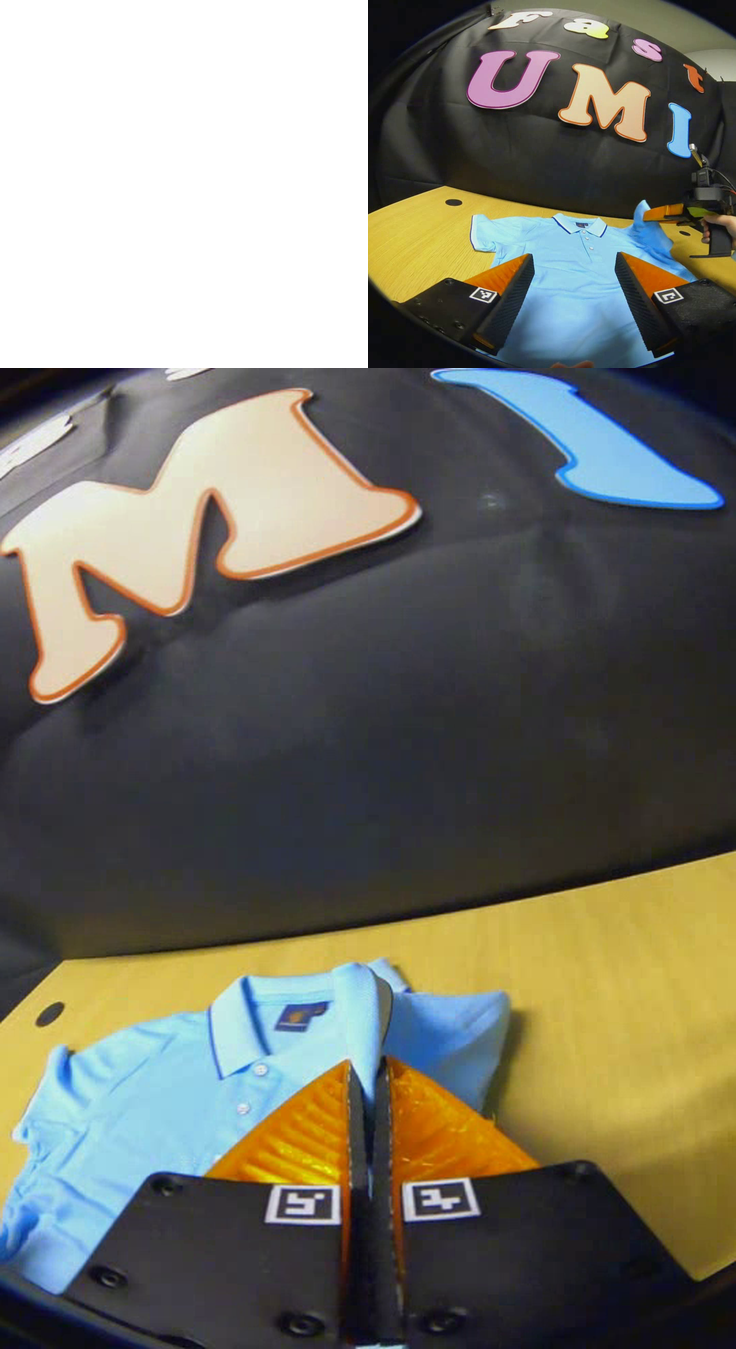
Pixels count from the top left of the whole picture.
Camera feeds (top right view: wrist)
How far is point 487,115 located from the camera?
0.492 m

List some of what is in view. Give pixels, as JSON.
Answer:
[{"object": "table", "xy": [404, 245]}, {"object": "shirt", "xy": [577, 276]}]

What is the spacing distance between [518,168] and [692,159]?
2.390 feet

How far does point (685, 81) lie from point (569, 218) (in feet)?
3.036

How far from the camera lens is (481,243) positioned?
0.273 m

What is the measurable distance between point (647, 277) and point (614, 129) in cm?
54.3

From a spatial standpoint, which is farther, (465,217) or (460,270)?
(465,217)

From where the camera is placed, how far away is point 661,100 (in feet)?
1.595

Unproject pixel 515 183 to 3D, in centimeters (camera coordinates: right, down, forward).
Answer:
(-12.5, -0.3, 55.6)

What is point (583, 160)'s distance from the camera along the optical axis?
1.771 ft

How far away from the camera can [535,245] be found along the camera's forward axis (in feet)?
1.006

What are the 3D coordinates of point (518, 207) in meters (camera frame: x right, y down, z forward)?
(-0.114, 0.085, 0.537)

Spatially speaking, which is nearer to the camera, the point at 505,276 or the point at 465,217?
the point at 505,276

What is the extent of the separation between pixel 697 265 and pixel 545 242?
0.374 metres

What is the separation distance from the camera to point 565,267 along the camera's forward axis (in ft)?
0.792

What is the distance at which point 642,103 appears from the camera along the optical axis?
487mm

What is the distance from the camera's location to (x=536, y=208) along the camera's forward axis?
0.557 metres
